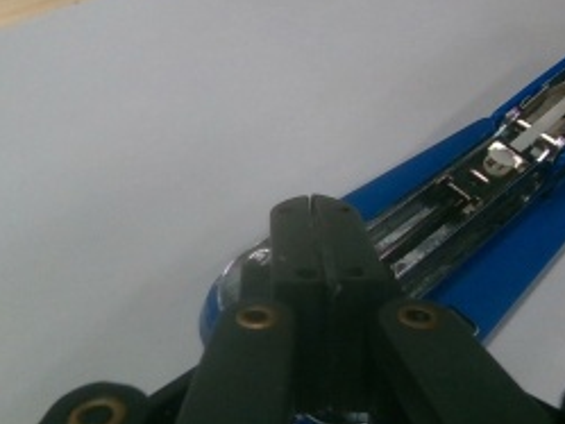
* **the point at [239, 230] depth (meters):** 0.15
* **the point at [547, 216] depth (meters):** 0.15
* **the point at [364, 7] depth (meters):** 0.25
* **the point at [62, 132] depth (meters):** 0.18
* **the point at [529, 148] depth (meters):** 0.14
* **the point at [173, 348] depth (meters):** 0.13
